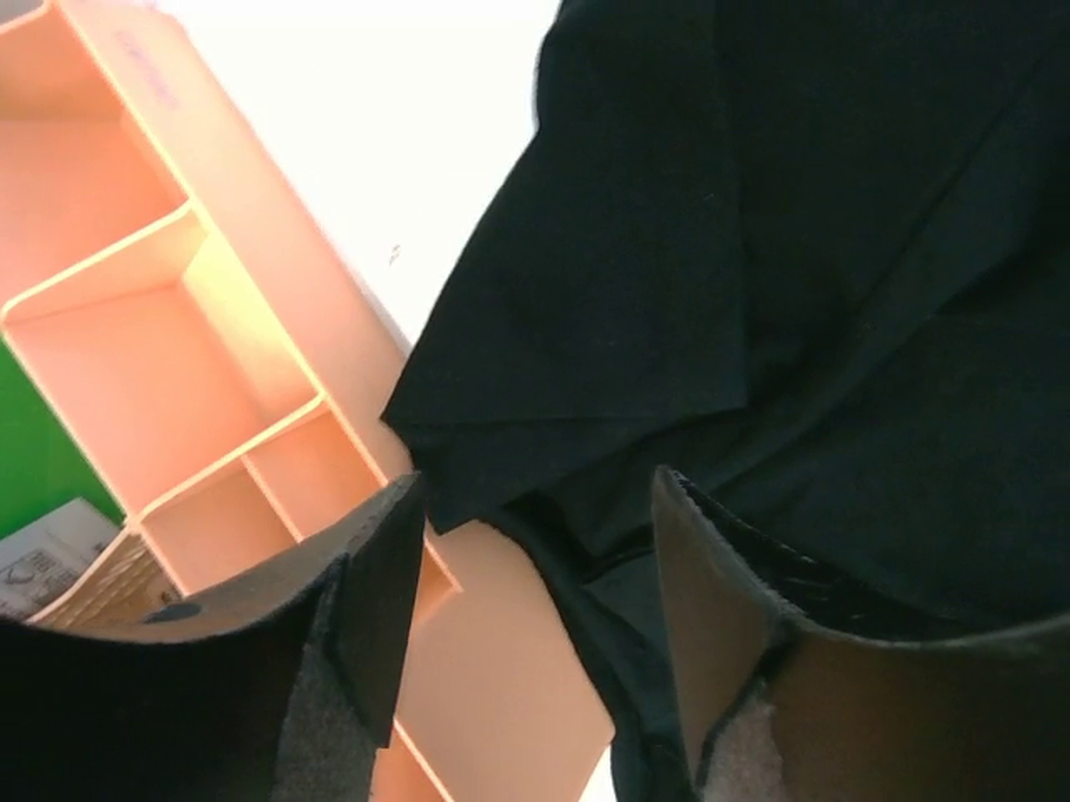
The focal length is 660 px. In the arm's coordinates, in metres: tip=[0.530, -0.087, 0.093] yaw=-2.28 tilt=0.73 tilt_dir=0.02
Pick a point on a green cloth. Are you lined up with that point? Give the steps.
Green cloth: at (45, 472)
Spot straight below the gripper: (630, 413)
Error right in the image ≈ -0.227 m
Error up in the image ≈ -0.049 m
Image right, in the arm's axes = (cos(yaw), sin(yaw)) = (cos(-2.28), sin(-2.28)) = (-0.651, -0.759)
Image up, in the arm's axes = (-sin(yaw), cos(yaw)) = (0.759, -0.651)
Move = error right × image right + error up × image up = -0.227 × (-0.651, -0.759) + (-0.049) × (0.759, -0.651) = (0.111, 0.204) m
New position = tip + move = (0.530, -0.087) + (0.111, 0.204) = (0.641, 0.117) m
Distance to move = √(0.111² + 0.204²) = 0.232 m
Lined up (within 0.02 m)? 0.232 ≥ 0.02, so no
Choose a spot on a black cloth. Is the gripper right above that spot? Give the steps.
Black cloth: at (766, 259)
Spot straight below the gripper: (630, 413)
Error right in the image ≈ 0.030 m
Error up in the image ≈ 0.044 m
Image right, in the arm's axes = (cos(yaw), sin(yaw)) = (cos(-2.28), sin(-2.28)) = (-0.651, -0.759)
Image up, in the arm's axes = (-sin(yaw), cos(yaw)) = (0.759, -0.651)
Move = error right × image right + error up × image up = 0.030 × (-0.651, -0.759) + 0.044 × (0.759, -0.651) = (0.014, -0.051) m
New position = tip + move = (0.530, -0.087) + (0.014, -0.051) = (0.544, -0.138) m
Distance to move = √(0.014² + (-0.051)²) = 0.053 m
Lined up (within 0.02 m)? 0.053 ≥ 0.02, so no
